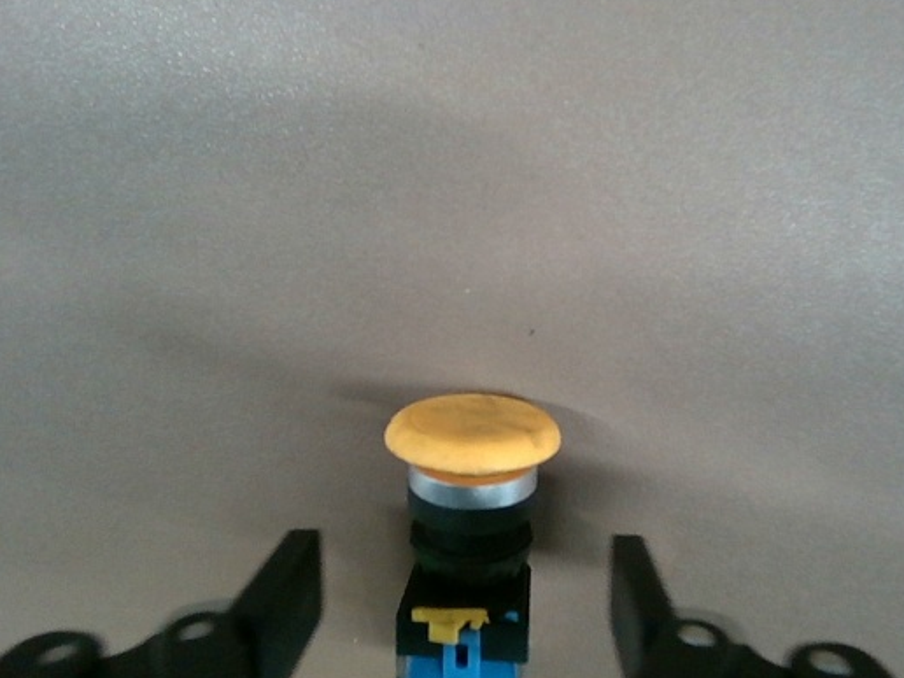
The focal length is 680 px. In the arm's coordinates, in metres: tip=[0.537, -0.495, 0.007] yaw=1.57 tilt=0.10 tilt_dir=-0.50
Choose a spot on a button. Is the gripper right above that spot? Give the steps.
Button: at (466, 607)
Going straight down, the gripper lands at: (465, 588)
Error right in the image ~ 0.003 m
Error up in the image ~ 0.008 m, ignoring height (the point only appears below the landing spot because of the viewpoint)
Image right, in the arm's axes = (cos(yaw), sin(yaw)) = (cos(1.57), sin(1.57)) = (0.001, 1.000)
Image up, in the arm's axes = (-sin(yaw), cos(yaw)) = (-1.000, 0.001)
Move = error right * image right + error up * image up = 0.003 * (0.001, 1.000) + 0.008 * (-1.000, 0.001) = (-0.008, 0.003) m
Target = tip + move = (0.537, -0.495) + (-0.008, 0.003) = (0.529, -0.492) m
Distance to move = sqrt((-0.008)**2 + 0.003**2) = 0.009 m
Lined up (within 0.02 m)? 0.009 < 0.02, so yes
